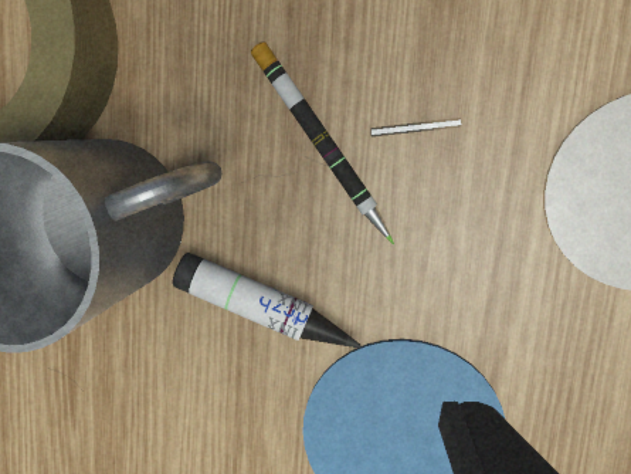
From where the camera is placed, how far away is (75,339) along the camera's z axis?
355mm

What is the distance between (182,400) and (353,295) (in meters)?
0.108

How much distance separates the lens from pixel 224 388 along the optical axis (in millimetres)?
350

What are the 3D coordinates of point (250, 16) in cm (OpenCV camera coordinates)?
(-3.0, -10.1, 32.1)

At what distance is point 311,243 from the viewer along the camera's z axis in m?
0.334

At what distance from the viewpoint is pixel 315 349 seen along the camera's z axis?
0.342 metres

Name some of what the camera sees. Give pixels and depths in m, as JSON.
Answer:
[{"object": "pen", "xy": [319, 136], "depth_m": 0.317}, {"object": "coaster", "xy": [390, 430], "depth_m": 0.339}, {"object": "mug", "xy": [33, 237], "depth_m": 0.330}, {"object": "marker", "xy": [255, 301], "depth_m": 0.322}]

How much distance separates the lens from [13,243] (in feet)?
1.021

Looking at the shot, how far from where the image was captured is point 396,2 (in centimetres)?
31.4

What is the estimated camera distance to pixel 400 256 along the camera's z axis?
0.330 m

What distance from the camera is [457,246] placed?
327 mm

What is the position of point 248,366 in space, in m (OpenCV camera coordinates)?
(-0.034, 0.067, 0.347)
